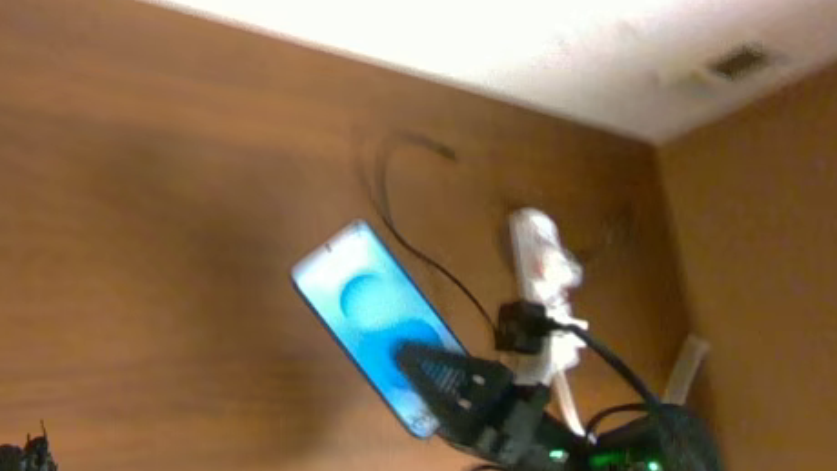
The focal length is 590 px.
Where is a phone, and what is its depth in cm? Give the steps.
Position in the image: (357, 288)
Edge pixels: (351, 359), (427, 300)
Size in the image = √((427 - 351)² + (359 - 300)²) = 96 px
Physical size ≈ 7.4 cm
Distance = focal length × physical size / size in the image = 590 × 7.4 / 96 = 45.5 cm
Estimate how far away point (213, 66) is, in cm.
62.2
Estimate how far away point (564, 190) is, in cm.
90.0
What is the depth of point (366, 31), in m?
0.694
